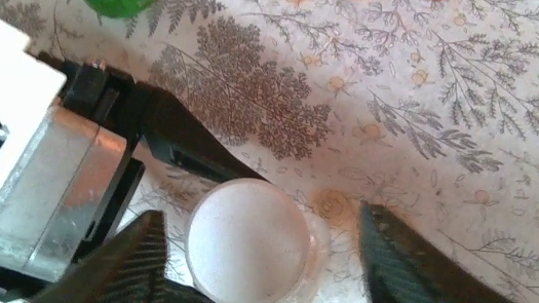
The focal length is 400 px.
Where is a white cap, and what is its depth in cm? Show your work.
Position in the image: (245, 243)
Opposite edges: (196, 206), (296, 284)
Span in the image = √((296 - 196)² + (284 - 206)²) = 127 px
True span ≈ 3.9 cm
Distance = focal length · true span / span in the image = 400 · 3.9 / 127 = 12.3 cm
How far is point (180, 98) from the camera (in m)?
0.322
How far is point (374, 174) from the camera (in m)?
0.294
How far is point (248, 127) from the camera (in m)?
0.311
